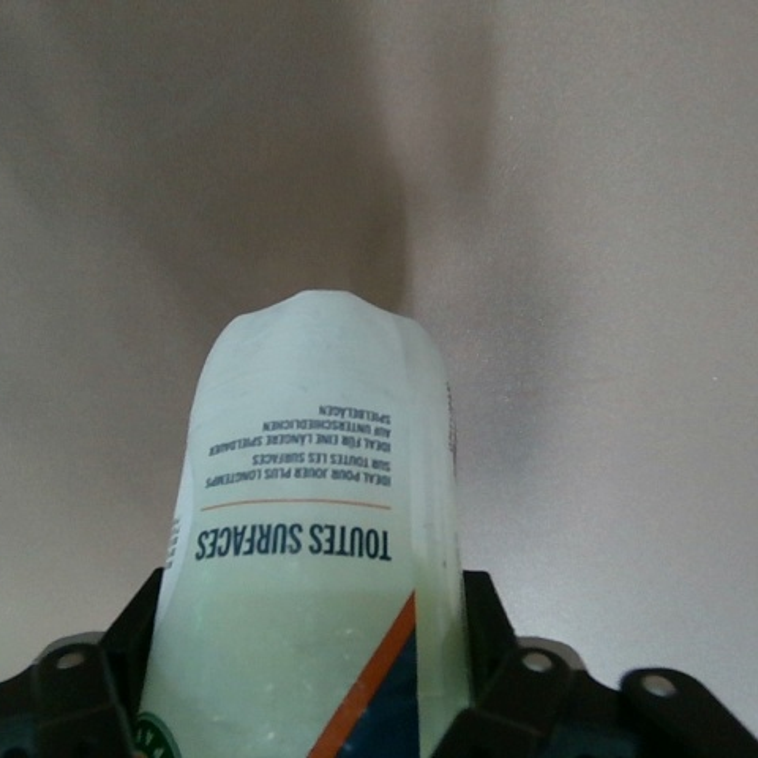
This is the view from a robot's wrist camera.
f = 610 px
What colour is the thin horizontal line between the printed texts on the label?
The thin line is orange.
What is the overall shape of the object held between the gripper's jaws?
Roughly cylindrical
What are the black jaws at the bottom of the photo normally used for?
They are used for gripping and holding objects.
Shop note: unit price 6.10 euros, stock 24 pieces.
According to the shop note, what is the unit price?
6.10 euros
